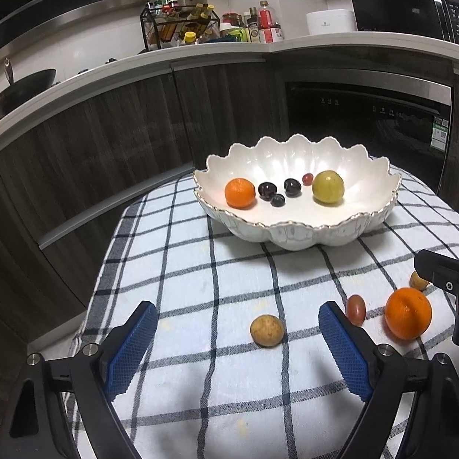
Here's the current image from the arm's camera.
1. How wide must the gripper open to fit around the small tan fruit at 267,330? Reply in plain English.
Close to 2.8 centimetres.
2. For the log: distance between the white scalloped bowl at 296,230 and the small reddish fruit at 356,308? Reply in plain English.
Approximately 8.6 centimetres.
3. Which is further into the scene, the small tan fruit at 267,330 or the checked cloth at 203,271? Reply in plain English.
I think the checked cloth.
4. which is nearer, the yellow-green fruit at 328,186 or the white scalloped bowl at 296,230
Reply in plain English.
Pretty sure it's the white scalloped bowl.
